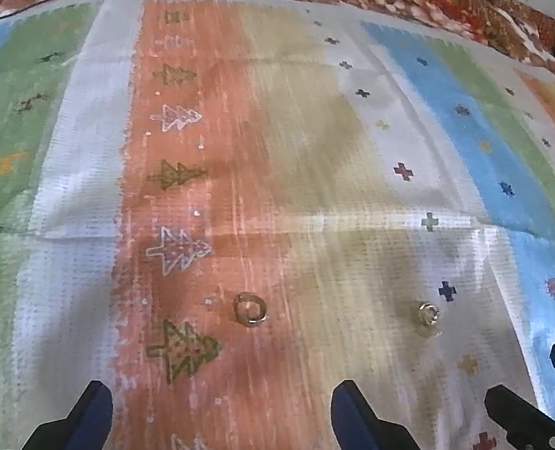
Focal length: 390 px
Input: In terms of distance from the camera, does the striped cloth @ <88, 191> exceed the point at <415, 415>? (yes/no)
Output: Yes.
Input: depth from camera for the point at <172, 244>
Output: 0.244 m.
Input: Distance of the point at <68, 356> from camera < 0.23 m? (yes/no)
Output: Yes.
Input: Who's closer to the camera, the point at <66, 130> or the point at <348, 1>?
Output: The point at <66, 130>.
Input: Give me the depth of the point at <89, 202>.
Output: 0.248 m.
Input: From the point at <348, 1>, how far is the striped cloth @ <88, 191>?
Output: 0.560 m.
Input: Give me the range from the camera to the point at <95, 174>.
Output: 0.263 m.
